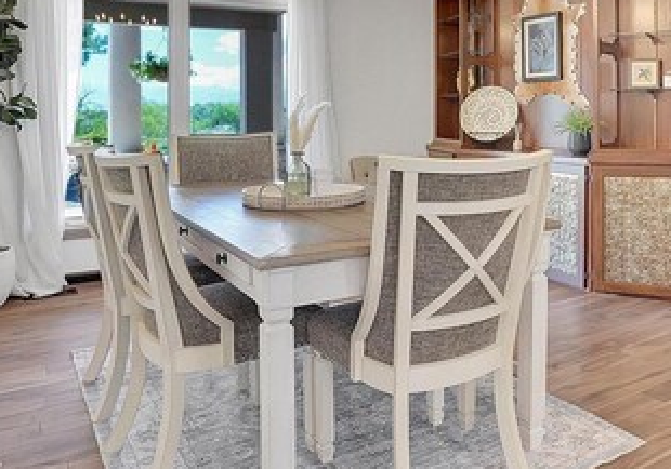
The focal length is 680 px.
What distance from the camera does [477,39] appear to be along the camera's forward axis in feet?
17.7

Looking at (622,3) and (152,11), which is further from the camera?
(152,11)

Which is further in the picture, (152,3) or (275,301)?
(152,3)

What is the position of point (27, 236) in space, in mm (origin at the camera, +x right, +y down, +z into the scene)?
(-1862, -26, 4690)

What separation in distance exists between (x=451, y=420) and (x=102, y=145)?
3.41m

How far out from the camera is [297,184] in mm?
2655

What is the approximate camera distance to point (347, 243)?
193 centimetres

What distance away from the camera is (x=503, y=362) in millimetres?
2040

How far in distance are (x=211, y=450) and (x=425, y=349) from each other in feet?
3.26

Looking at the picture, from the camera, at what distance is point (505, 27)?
16.8ft

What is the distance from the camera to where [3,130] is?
4604 mm

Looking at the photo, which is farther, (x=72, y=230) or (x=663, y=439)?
(x=72, y=230)

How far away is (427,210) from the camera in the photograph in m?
1.74

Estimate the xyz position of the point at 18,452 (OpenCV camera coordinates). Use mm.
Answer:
(-1032, 709, 2659)

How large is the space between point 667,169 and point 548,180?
7.69 ft

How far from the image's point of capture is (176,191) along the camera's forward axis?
3.34m

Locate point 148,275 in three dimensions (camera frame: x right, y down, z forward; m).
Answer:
(-0.53, 0.11, 2.17)

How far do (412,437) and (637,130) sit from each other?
2787 mm

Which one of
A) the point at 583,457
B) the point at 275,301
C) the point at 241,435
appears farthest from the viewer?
the point at 241,435

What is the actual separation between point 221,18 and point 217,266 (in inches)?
140

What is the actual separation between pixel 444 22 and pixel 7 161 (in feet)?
11.3

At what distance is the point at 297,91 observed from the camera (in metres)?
5.30

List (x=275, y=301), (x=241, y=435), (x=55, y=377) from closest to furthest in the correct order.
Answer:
(x=275, y=301)
(x=241, y=435)
(x=55, y=377)
